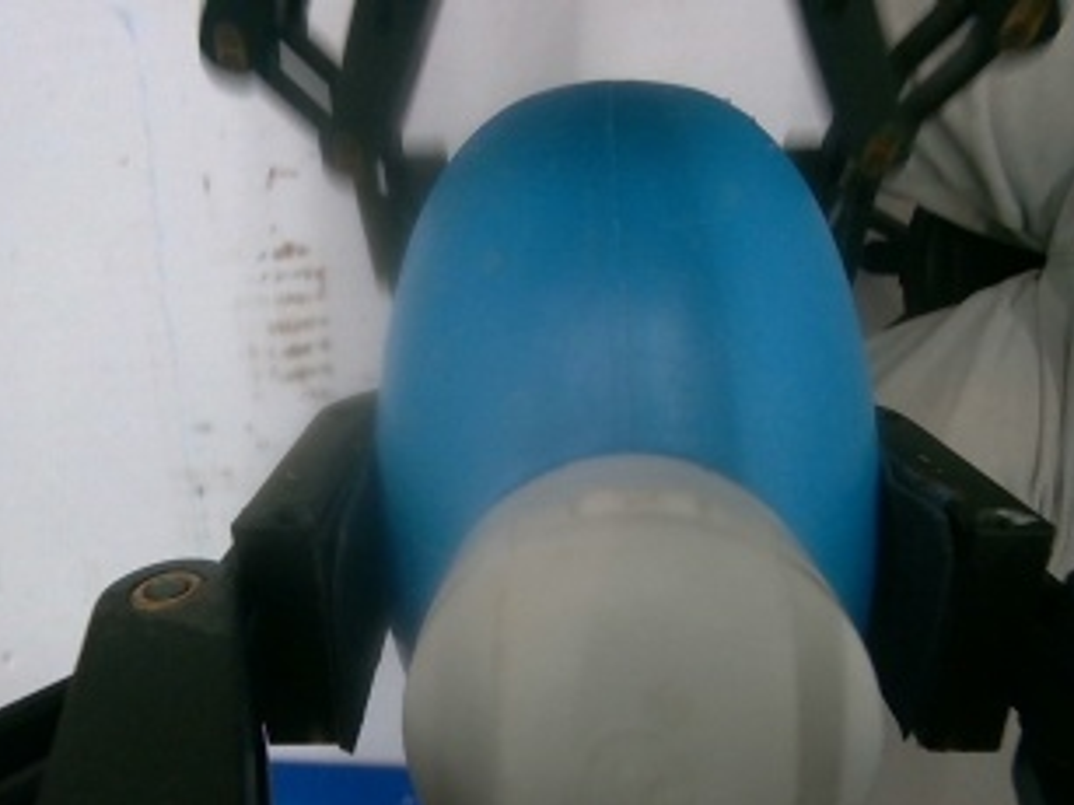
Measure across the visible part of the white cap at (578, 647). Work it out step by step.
Physical span ≈ 3.7 cm
Edges: (418, 647), (862, 647)
Span in the image = 862 - 418 = 444 px
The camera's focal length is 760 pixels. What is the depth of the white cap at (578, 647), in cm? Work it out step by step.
Distance = focal length · physical span / span in the image = 760 · 3.7 / 444 = 6.3 cm
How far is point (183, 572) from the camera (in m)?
0.076
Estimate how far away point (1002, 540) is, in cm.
7.3
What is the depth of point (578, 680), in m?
0.059
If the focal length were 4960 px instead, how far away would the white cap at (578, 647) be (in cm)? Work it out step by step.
Distance = focal length · physical span / span in the image = 4960 · 3.7 / 444 = 41.3 cm
